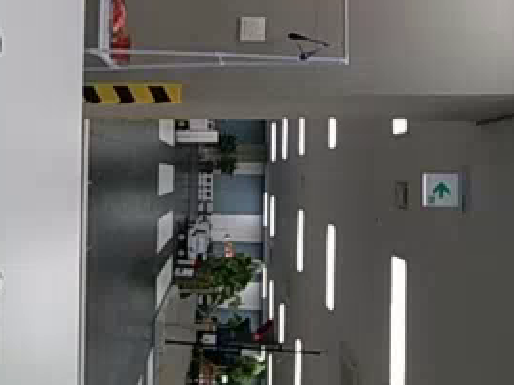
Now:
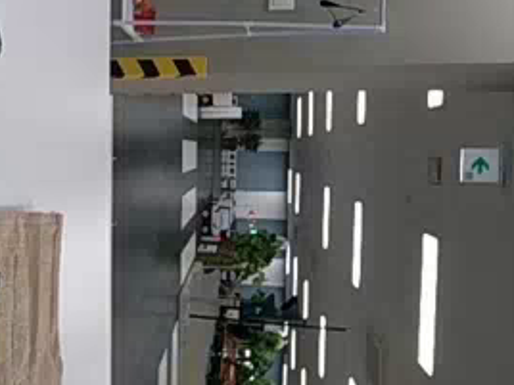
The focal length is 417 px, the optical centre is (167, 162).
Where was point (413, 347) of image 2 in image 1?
[385, 370]
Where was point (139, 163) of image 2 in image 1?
[115, 187]
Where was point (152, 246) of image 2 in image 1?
[128, 269]
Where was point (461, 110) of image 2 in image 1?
[423, 137]
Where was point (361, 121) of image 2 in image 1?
[332, 146]
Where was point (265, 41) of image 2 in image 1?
[237, 70]
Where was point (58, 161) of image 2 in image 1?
[31, 191]
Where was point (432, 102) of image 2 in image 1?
[397, 129]
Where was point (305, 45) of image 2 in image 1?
[275, 75]
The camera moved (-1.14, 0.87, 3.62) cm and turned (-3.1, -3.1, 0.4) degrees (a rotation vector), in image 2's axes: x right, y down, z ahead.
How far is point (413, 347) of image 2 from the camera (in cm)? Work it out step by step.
In image 1: (385, 370)
Lens distortion: small
With the camera's turn undone = (385, 370) rotated by (3.1, 3.1, -0.4) degrees = (410, 347)
Disparity in x = 410 - 413 = -3 px, too small to triangulate
Depth ≈ 410.2 cm
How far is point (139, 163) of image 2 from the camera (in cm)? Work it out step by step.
In image 1: (115, 187)
Lens distortion: small
With the camera's turn undone = (115, 187) rotated by (3.1, 3.1, -0.4) degrees = (138, 165)
Disparity in y = 165 - 163 = 2 px, too small to triangulate
Depth ≈ 406.0 cm
